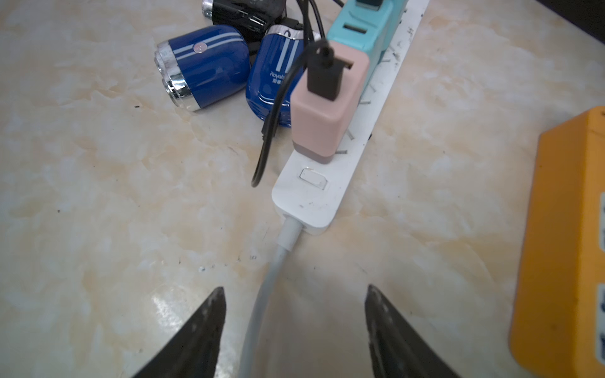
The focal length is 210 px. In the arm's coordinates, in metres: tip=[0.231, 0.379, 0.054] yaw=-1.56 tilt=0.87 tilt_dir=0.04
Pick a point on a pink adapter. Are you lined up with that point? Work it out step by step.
Pink adapter: pixel (322, 108)
Going straight down, the gripper lands at: (298, 295)
Offset right in the picture ~ 0.011 m
Offset up in the picture ~ 0.073 m
Picture right, in the arm's axes = (cos(yaw), sin(yaw)) = (cos(-1.56), sin(-1.56)) = (0.011, -1.000)
Picture up, in the arm's axes = (-sin(yaw), cos(yaw)) = (1.000, 0.011)
Move = offset right * picture right + offset up * picture up = 0.011 * (0.011, -1.000) + 0.073 * (1.000, 0.011) = (0.073, -0.010) m
Goal = tip + move = (0.231, 0.379) + (0.073, -0.010) = (0.304, 0.369) m
Length of the move = sqrt(0.073**2 + (-0.010)**2) = 0.074 m
Lined up (within 0.02 m)? 0.074 >= 0.02, so no
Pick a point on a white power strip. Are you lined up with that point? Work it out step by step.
White power strip: pixel (308, 199)
Going straight down, the gripper lands at: (298, 295)
Offset right in the picture ~ 0.006 m
Offset up in the picture ~ 0.050 m
Picture right, in the arm's axes = (cos(yaw), sin(yaw)) = (cos(-1.56), sin(-1.56)) = (0.011, -1.000)
Picture up, in the arm's axes = (-sin(yaw), cos(yaw)) = (1.000, 0.011)
Move = offset right * picture right + offset up * picture up = 0.006 * (0.011, -1.000) + 0.050 * (1.000, 0.011) = (0.050, -0.005) m
Goal = tip + move = (0.231, 0.379) + (0.050, -0.005) = (0.281, 0.374) m
Length of the move = sqrt(0.050**2 + (-0.005)**2) = 0.050 m
Lined up (within 0.02 m)? 0.050 >= 0.02, so no
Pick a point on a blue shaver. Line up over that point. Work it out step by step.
Blue shaver: pixel (271, 84)
Going straight down, the gripper lands at: (298, 295)
Offset right in the picture ~ -0.020 m
Offset up in the picture ~ 0.128 m
Picture right, in the arm's axes = (cos(yaw), sin(yaw)) = (cos(-1.56), sin(-1.56)) = (0.011, -1.000)
Picture up, in the arm's axes = (-sin(yaw), cos(yaw)) = (1.000, 0.011)
Move = offset right * picture right + offset up * picture up = -0.020 * (0.011, -1.000) + 0.128 * (1.000, 0.011) = (0.128, 0.021) m
Goal = tip + move = (0.231, 0.379) + (0.128, 0.021) = (0.359, 0.400) m
Length of the move = sqrt(0.128**2 + 0.021**2) = 0.130 m
Lined up to begin with (within 0.02 m)? 0.130 >= 0.02, so no
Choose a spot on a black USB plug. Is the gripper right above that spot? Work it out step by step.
Black USB plug: pixel (325, 77)
Going straight down, the gripper lands at: (298, 295)
Offset right in the picture ~ 0.012 m
Offset up in the picture ~ 0.078 m
Picture right, in the arm's axes = (cos(yaw), sin(yaw)) = (cos(-1.56), sin(-1.56)) = (0.011, -1.000)
Picture up, in the arm's axes = (-sin(yaw), cos(yaw)) = (1.000, 0.011)
Move = offset right * picture right + offset up * picture up = 0.012 * (0.011, -1.000) + 0.078 * (1.000, 0.011) = (0.078, -0.011) m
Goal = tip + move = (0.231, 0.379) + (0.078, -0.011) = (0.309, 0.368) m
Length of the move = sqrt(0.078**2 + (-0.011)**2) = 0.079 m
Lined up (within 0.02 m)? 0.079 >= 0.02, so no
